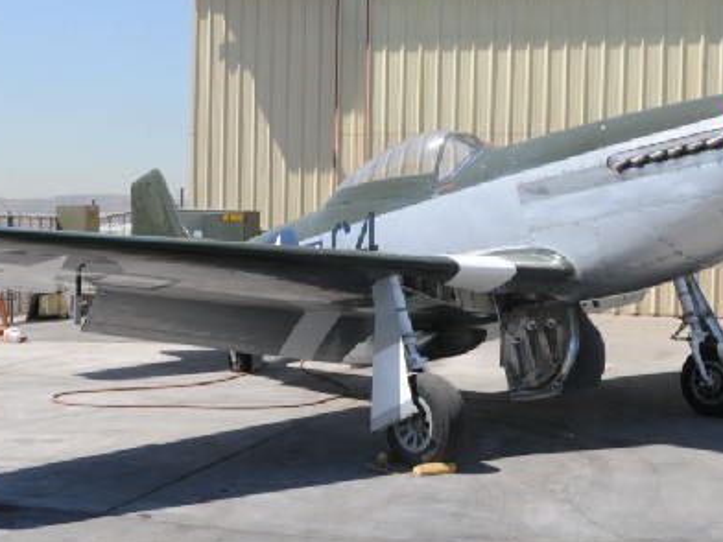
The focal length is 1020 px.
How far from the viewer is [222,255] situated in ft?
19.6

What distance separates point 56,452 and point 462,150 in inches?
149

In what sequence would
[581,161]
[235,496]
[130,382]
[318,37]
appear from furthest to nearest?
[318,37] → [130,382] → [581,161] → [235,496]

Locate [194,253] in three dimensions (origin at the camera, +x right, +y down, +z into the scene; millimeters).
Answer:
(-957, -100, 5863)

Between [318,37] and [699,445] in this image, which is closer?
[699,445]

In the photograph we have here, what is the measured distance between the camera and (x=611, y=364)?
1198 cm

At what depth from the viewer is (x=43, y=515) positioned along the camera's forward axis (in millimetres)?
5437

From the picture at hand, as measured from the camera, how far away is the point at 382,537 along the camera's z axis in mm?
5082

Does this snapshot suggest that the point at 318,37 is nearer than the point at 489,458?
No

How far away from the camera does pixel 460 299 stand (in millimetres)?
7545

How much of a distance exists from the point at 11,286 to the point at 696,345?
5.52 meters

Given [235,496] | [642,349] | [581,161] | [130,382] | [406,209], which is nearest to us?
[235,496]

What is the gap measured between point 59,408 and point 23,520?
3.81m

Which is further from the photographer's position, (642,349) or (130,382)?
(642,349)

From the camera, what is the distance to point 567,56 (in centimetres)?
1787

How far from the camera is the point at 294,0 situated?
1928cm

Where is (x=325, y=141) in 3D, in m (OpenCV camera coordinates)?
(-0.67, -2.43, 19.18)

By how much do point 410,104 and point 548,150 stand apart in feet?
38.1

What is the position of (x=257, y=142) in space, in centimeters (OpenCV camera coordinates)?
(-199, -245, 1961)

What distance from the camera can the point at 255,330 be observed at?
783 centimetres

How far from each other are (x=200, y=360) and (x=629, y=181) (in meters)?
7.20

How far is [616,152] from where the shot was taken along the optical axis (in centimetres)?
679

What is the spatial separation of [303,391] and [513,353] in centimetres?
296
